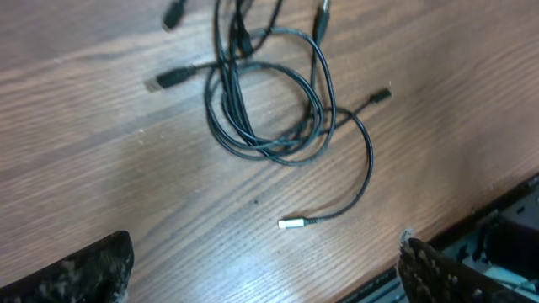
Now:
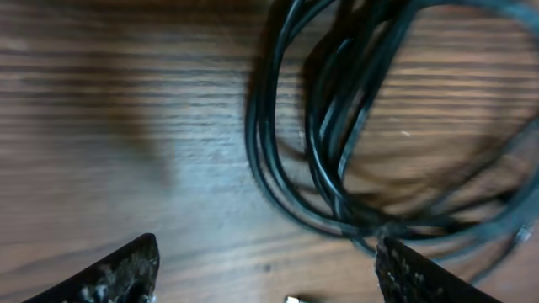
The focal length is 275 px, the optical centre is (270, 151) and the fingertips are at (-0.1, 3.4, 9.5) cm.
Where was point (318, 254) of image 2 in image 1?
[276, 185]
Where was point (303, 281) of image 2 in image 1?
[280, 207]
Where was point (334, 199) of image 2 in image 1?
[255, 142]
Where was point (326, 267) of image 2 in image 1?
[286, 192]
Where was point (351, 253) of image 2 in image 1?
[291, 178]
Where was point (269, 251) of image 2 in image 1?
[251, 189]
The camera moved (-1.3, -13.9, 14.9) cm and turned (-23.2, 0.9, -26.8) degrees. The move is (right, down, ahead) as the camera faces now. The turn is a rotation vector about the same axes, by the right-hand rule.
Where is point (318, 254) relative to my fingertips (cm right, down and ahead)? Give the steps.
Same point in image 1: (276, 185)
Lens distortion: small
With the camera's turn undone = (276, 185) rotated by (23.2, -0.9, 26.8) degrees = (282, 74)
Shift in y = 74 - 254 = -180 px
Pixels from centre = 74 - 151 = -77 px
Depth = (focal length · move down - pixels from centre · move ahead) / shift = (275 · (-13.9) - (-77) · 14.9) / (-180) = (-3822.5 - (-1147.3)) / (-180) = -2675.2 / (-180) = 14.9 cm
Right of the camera = (x - centre x) · depth / focal length = (318 - 270) · 14.9 / 275 = 2.6 cm
Down from the camera = (y - centre y) · depth / focal length = (254 - 151) · 14.9 / 275 = 5.6 cm
Offset = (right, down, depth) - fingertips = (2.6, 5.6, 14.9) - (-0.1, 3.4, 9.5) = (2.7, 2.2, 5.4) cm
Between the fingers? no
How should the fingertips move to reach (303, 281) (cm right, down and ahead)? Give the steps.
Same point in image 1: (280, 207)
Lens distortion: small
With the camera's turn undone = (280, 207) rotated by (23.2, -0.9, 26.8) degrees = (275, 96)
Shift in y = 96 - 281 = -185 px
Pixels from centre = 96 - 151 = -55 px
Depth = (focal length · move down - pixels from centre · move ahead) / shift = (275 · (-13.9) - (-55) · 14.9) / (-185) = (-3822.5 - (-819.5)) / (-185) = -3003 / (-185) = 16.2 cm
Right of the camera = (x - centre x) · depth / focal length = (303 - 270) · 16.2 / 275 = 1.9 cm
Down from the camera = (y - centre y) · depth / focal length = (281 - 151) · 16.2 / 275 = 7.7 cm
Offset = (right, down, depth) - fingertips = (1.9, 7.7, 16.2) - (-0.1, 3.4, 9.5) = (2.0, 4.3, 6.7) cm
Between the fingers? no
